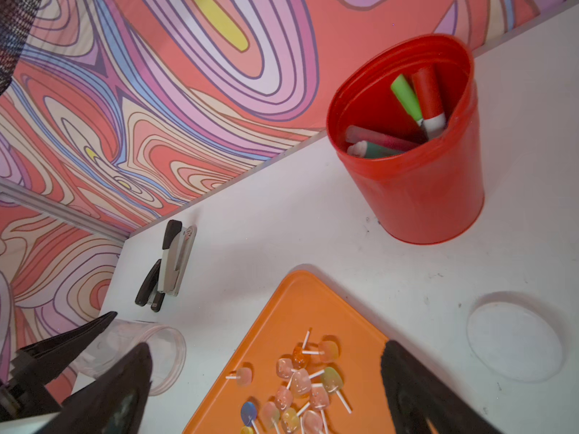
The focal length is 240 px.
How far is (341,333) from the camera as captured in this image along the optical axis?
0.287 metres

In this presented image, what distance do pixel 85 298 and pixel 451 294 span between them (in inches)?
36.74

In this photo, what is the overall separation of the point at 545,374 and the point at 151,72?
0.580 meters

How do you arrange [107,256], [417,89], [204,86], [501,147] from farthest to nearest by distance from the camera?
[107,256], [204,86], [501,147], [417,89]

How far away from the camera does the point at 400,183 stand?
0.192m

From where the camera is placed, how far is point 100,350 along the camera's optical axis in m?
0.232

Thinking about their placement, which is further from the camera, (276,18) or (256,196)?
(256,196)

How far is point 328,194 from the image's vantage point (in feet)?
1.276

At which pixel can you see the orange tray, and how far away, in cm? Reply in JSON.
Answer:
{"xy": [294, 301], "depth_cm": 33.9}

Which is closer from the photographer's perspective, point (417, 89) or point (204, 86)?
point (417, 89)

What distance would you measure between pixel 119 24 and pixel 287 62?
25.9cm

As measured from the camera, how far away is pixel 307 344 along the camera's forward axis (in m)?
0.304

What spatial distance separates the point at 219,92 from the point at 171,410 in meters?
0.508

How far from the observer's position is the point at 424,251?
28.1 centimetres

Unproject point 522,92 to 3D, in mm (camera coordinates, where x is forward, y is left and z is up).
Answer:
(299, -261, 132)

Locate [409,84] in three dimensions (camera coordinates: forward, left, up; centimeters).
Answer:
(22.9, -10.6, 11.1)

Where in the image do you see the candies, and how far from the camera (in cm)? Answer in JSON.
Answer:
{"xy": [301, 384], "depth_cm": 27.3}

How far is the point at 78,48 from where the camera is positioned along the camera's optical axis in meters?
0.368

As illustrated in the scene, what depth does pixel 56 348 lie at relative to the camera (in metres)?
0.200

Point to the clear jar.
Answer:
[163,355]

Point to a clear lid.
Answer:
[514, 342]
